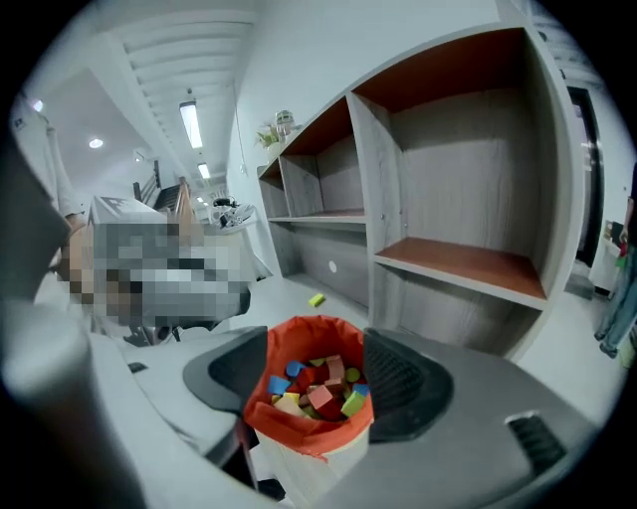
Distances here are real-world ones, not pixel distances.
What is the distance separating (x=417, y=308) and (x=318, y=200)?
1.448 ft

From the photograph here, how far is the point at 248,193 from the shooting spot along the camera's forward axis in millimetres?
1544

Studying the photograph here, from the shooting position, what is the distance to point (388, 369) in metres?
0.060

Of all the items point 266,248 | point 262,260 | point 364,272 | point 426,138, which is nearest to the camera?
point 426,138

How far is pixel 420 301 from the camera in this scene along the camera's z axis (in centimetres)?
31.0

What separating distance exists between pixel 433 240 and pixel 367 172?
18.4 cm

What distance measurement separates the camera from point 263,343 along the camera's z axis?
0.082m

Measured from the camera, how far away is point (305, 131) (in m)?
0.287

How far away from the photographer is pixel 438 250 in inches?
8.10

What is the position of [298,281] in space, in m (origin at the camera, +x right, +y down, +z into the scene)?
(-0.103, 0.156, 0.750)

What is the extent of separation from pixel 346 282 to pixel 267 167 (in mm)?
541

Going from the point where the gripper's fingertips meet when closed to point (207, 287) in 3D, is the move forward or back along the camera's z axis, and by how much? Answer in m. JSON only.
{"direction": "back", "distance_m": 0.020}

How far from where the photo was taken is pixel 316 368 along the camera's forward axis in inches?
9.13

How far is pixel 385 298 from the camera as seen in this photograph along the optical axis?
0.962ft

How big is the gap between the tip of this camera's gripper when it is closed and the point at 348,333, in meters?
0.123

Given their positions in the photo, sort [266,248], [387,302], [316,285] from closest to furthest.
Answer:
1. [387,302]
2. [316,285]
3. [266,248]

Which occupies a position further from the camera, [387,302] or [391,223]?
[387,302]

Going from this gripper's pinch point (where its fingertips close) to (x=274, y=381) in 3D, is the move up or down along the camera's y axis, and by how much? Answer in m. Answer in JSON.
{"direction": "down", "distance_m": 0.172}

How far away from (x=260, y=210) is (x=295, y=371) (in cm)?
132.2

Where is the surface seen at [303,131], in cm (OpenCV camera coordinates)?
(-3.4, -27.1, 28.6)

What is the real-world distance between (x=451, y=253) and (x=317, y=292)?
523 mm

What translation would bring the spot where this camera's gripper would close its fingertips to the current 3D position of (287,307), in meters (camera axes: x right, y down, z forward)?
(-0.117, 0.171, 0.462)

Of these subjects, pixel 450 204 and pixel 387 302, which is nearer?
pixel 450 204

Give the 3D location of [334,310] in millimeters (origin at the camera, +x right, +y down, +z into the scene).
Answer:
(58, 210, 506)

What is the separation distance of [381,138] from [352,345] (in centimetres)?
33.1

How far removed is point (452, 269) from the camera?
5.81 inches

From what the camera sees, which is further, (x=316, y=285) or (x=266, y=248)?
(x=266, y=248)
